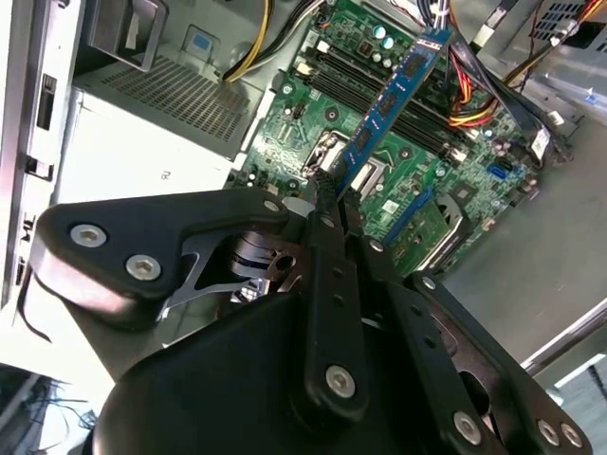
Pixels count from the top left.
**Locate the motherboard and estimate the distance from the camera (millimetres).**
[303, 124], 324 millimeters

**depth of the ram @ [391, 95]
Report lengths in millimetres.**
153 millimeters.

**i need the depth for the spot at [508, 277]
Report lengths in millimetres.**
332 millimeters.

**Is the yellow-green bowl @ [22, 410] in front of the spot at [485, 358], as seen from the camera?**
Yellow-green bowl not found.

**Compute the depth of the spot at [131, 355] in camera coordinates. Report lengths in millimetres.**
66 millimeters.

